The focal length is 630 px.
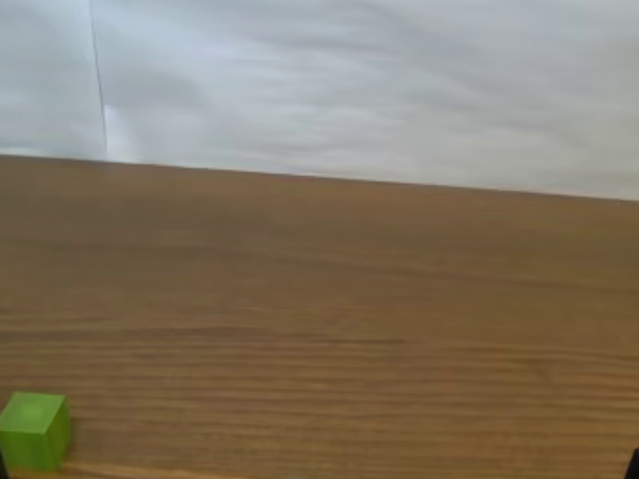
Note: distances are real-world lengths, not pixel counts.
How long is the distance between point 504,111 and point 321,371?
35.0 centimetres

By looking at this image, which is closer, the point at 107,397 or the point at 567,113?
the point at 107,397

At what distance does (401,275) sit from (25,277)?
281mm

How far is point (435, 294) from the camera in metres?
0.466

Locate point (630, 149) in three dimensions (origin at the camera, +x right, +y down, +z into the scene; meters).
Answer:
(0.303, -0.087, 0.619)

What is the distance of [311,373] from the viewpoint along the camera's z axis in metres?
0.380

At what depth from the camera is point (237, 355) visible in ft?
1.278

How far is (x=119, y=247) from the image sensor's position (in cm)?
50.1

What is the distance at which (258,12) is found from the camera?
0.573 meters

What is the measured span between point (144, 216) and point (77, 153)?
15.4 cm

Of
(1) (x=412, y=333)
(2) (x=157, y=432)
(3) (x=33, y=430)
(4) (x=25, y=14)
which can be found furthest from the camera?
(4) (x=25, y=14)

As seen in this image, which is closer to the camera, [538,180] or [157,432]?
[157,432]

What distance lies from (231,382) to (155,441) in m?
0.061

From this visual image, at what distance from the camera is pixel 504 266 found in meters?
0.510

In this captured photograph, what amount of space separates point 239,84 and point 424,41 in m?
0.176

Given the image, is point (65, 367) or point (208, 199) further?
point (208, 199)

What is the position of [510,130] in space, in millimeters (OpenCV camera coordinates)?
(184, -104, 615)

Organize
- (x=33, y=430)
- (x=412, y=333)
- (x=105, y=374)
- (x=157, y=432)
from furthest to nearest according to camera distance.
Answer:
(x=412, y=333) > (x=105, y=374) > (x=157, y=432) > (x=33, y=430)

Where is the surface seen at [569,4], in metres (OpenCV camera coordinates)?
(0.216, -0.202, 0.558)

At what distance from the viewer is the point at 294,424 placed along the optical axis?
340 mm

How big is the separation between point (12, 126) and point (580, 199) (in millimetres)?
579

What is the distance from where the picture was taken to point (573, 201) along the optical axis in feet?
2.084

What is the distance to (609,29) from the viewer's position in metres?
0.567
